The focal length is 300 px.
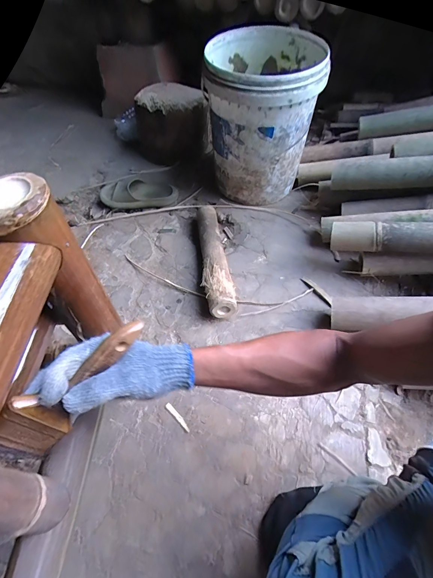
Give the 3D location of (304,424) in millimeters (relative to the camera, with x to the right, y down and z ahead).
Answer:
(174, 267, 591)

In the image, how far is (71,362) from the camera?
294mm

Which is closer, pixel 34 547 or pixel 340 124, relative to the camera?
pixel 34 547

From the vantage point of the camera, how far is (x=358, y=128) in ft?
3.20

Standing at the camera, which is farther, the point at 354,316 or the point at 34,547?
the point at 354,316

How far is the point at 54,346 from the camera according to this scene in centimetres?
52.4

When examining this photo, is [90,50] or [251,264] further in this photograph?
[90,50]

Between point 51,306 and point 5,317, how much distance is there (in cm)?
13.1

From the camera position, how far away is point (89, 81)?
1.28 meters

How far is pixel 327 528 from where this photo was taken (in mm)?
269

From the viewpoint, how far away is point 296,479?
54.4 cm

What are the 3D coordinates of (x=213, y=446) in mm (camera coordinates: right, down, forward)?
(-6, 301, 573)

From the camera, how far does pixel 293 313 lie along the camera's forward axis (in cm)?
73.8

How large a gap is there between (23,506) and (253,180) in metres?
0.82

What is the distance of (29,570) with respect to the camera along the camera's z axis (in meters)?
0.30

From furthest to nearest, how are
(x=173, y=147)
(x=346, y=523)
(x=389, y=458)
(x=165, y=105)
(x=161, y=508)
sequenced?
(x=173, y=147) → (x=165, y=105) → (x=389, y=458) → (x=161, y=508) → (x=346, y=523)

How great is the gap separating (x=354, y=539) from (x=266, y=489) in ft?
1.10

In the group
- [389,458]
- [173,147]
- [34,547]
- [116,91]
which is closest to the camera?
[34,547]

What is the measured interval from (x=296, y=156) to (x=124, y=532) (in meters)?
0.93

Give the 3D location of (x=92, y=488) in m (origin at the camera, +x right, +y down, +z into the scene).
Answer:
(-0.222, 0.356, 0.534)

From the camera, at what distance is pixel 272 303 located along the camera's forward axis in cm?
74.6

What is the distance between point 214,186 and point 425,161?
62.8 centimetres

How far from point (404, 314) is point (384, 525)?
0.47m
